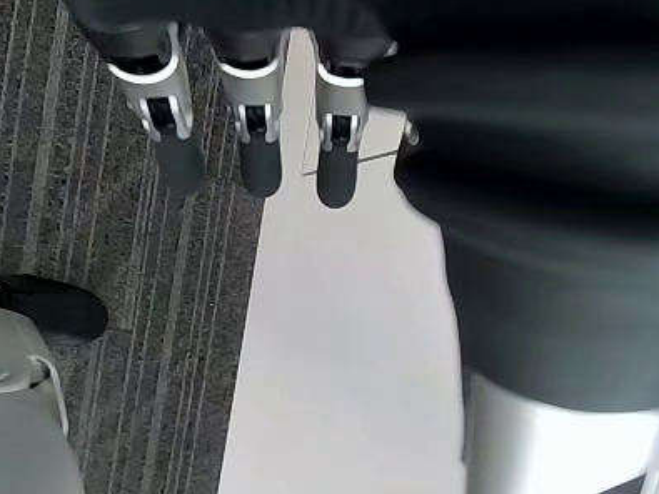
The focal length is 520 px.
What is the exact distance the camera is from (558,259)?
4.6cm

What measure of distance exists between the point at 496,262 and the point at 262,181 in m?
0.14

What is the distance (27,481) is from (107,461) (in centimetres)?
50.0

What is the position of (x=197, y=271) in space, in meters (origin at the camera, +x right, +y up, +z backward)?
(-0.173, -0.033, -0.674)

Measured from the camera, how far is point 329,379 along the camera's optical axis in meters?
0.51

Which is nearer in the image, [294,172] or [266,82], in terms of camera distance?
[266,82]

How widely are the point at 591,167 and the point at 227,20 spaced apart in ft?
0.17

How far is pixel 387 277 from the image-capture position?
1.509 feet

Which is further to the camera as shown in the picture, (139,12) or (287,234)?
(287,234)

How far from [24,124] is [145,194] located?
140 millimetres

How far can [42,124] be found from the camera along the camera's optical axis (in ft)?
1.93

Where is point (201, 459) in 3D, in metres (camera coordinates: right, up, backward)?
(-0.175, -0.288, -0.675)

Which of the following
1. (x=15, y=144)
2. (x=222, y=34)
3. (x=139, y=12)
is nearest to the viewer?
(x=139, y=12)

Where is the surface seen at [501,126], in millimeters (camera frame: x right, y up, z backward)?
(15, 11, -48)

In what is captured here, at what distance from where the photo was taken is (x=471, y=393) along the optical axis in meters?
0.06

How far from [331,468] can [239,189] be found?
0.38 m

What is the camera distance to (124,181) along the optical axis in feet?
2.07

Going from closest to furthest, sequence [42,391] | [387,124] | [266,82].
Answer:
[266,82] → [42,391] → [387,124]

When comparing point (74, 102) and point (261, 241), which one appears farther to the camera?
point (261, 241)

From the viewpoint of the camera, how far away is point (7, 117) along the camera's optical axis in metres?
0.57

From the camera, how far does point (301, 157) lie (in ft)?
2.16

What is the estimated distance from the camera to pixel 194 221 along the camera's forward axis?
2.205 feet

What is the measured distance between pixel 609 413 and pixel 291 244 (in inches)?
23.48
